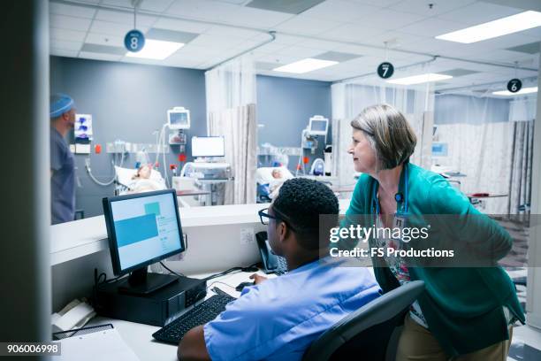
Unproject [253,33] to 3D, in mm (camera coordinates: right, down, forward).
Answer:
(-203, -1735, 4930)

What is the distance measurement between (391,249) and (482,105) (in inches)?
404

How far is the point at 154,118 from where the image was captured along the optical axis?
22.1 feet

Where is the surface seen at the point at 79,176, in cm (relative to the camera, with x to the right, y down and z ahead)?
(-286, -6, 625)

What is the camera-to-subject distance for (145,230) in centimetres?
163

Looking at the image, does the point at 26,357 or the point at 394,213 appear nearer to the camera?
the point at 26,357

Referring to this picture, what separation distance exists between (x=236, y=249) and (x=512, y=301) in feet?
4.21

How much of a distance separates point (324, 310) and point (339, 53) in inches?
217

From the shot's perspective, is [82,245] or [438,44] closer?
[82,245]

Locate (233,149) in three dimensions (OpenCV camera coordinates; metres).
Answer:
(-0.50, -0.42, 5.65)

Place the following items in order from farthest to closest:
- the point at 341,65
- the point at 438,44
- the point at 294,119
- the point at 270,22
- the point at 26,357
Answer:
1. the point at 294,119
2. the point at 341,65
3. the point at 438,44
4. the point at 270,22
5. the point at 26,357

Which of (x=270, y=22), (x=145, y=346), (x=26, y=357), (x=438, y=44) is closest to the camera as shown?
(x=26, y=357)

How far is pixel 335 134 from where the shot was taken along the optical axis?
8.12 m

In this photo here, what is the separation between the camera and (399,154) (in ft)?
4.83

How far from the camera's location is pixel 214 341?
1013 millimetres

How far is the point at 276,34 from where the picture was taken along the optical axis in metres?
4.95

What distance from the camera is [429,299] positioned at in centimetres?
137

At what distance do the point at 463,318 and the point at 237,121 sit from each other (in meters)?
4.36

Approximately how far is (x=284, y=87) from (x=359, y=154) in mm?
6606

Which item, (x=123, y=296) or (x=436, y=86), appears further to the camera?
(x=436, y=86)

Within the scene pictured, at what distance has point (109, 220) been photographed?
1.47 meters

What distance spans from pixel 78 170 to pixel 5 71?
659 cm

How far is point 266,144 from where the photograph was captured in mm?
7711
